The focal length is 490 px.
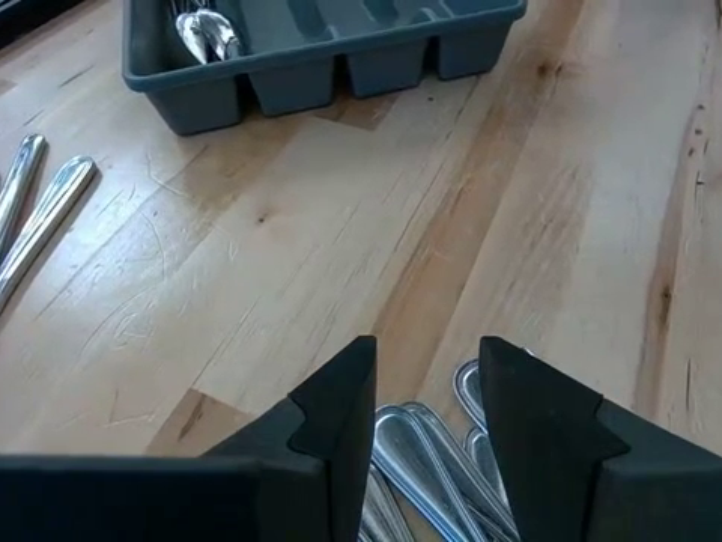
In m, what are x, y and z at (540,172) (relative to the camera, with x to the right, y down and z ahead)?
(0.099, -0.054, 0.263)

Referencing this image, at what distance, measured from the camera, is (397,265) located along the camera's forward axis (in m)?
0.231

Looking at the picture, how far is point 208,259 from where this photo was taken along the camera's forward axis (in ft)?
0.792

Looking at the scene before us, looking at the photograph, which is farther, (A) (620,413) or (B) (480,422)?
(B) (480,422)

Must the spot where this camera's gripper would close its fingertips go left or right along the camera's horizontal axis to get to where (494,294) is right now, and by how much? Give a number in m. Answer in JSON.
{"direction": "right", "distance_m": 0.044}

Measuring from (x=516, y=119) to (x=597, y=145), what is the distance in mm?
50

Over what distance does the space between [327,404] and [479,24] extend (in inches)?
11.12

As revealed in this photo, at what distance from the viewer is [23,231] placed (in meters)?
0.258

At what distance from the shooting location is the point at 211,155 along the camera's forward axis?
0.957 ft

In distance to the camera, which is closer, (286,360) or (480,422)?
(480,422)

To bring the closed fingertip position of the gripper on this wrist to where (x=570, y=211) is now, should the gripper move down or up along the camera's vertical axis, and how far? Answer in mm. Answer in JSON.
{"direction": "up", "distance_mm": 50}

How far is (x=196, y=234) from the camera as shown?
0.829ft

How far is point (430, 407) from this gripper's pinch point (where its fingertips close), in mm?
85

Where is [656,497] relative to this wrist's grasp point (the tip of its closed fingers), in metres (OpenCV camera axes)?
(0.014, 0.003, -0.062)

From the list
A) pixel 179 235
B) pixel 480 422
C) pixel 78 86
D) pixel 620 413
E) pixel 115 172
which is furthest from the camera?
pixel 78 86

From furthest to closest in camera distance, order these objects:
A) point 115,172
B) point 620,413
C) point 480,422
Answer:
1. point 115,172
2. point 480,422
3. point 620,413

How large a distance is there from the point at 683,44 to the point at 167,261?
1.223 ft

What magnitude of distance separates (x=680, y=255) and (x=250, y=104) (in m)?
0.262

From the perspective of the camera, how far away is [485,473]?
168 millimetres

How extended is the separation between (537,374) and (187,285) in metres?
0.187

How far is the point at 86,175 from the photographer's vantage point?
0.283m

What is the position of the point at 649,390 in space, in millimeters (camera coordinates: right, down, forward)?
(112, 47, 183)

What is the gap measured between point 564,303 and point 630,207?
0.075 meters

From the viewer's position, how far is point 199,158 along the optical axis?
0.290 meters

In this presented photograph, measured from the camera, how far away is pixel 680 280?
0.213 meters

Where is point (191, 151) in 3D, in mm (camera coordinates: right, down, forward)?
(-101, -71, 296)

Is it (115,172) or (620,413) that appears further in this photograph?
(115,172)
